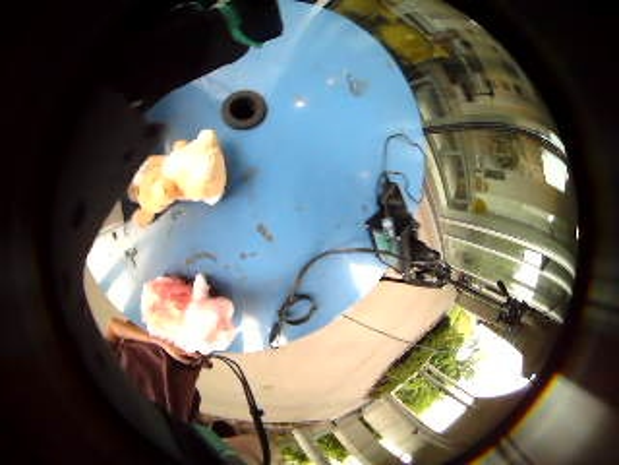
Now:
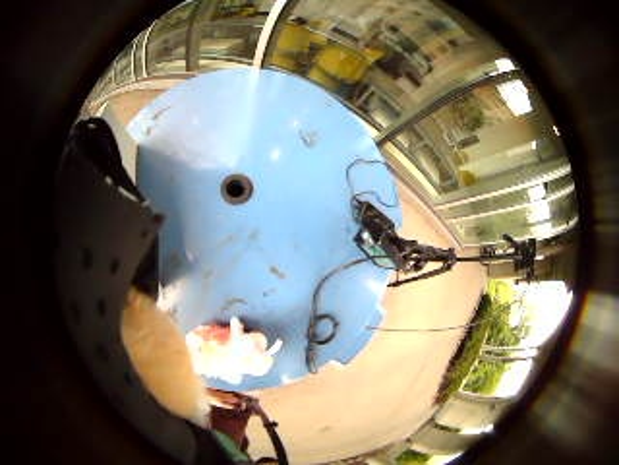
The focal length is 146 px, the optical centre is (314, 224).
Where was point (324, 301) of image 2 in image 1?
[309, 280]
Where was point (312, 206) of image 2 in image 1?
[334, 164]
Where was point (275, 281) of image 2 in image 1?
[259, 243]
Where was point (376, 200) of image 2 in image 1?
[403, 187]
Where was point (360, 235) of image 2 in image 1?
[379, 221]
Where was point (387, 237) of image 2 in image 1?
[409, 235]
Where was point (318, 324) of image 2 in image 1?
[295, 303]
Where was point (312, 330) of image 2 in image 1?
[287, 308]
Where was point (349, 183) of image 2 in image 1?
[384, 155]
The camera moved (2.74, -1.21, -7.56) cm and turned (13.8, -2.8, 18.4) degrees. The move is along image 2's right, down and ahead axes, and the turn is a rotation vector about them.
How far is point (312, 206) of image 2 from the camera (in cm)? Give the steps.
Match in image 1: (334, 164)
Lens distortion: small
Corrected for the turn = (334, 164) rotated by (-13.8, 2.8, -18.4) degrees = (326, 197)
Disparity in x = 326 - 312 = 14 px
Pixels from centre = 326 - 314 = 12 px
Depth = (focal length × move right - pixels from centre × move ahead) / disparity = (146 × 2.74 - 12 × (-7.56)) / 14 = (400.04 - (-90.72)) / 14 = 490.76 / 14 = 35.1 cm
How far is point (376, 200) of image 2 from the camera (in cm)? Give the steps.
Match in image 1: (403, 187)
Lens distortion: too large to triangulate
Estimated depth ≈ 41.5 cm
